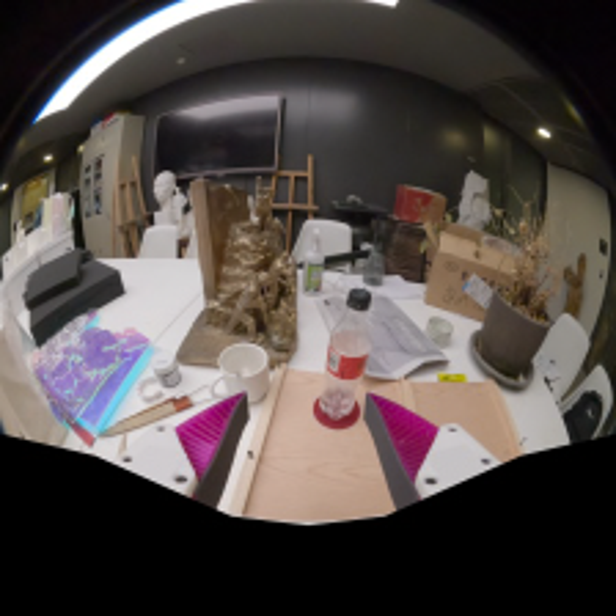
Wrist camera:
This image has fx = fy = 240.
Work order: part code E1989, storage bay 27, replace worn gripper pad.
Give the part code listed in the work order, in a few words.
E1989
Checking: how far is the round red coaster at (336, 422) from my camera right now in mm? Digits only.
398
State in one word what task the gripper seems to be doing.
grasping
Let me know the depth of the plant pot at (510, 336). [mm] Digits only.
430
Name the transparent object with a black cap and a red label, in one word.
bottle
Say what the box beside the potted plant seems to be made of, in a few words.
brown cardboard
